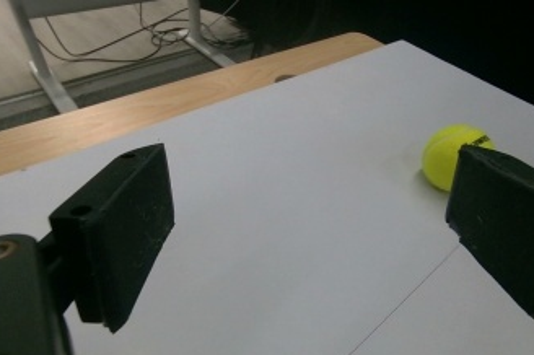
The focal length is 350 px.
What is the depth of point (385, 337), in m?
0.248
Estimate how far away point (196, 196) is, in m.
0.320
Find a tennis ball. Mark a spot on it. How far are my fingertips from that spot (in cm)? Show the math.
Where the fingertips would meet: pixel (303, 180), depth: about 10.8 cm
Tennis ball: pixel (456, 134), depth: about 32.8 cm
Ahead = object depth - fingertip depth = 32.8 - 10.8 = 22.0 cm
Right of the fingertips: about 15.2 cm
Down from the fingertips: about -5.2 cm
Total distance = sqrt(ahead^2 + right^2 + down^2) = sqrt(22.0^2 + 15.2^2 + (-5.2)^2) = 27.2 cm
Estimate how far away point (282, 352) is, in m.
0.232
